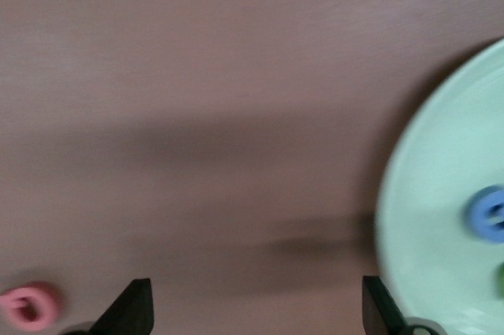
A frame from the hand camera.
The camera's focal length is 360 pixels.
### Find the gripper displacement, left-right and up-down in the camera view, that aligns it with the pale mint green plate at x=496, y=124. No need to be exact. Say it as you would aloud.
right by one hundred twenty-six millimetres, up by seventy-two millimetres

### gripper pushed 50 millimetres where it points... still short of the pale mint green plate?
nope

